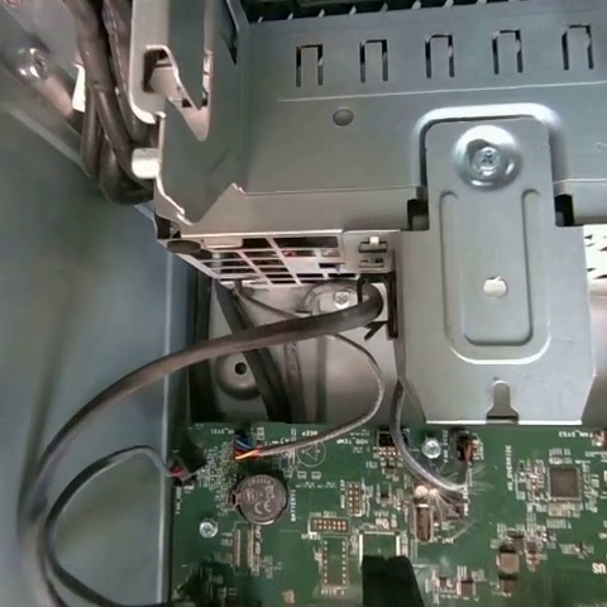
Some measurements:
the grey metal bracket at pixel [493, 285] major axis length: 8.1 cm
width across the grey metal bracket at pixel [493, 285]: 4.9 cm
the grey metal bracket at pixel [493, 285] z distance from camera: 13.4 cm
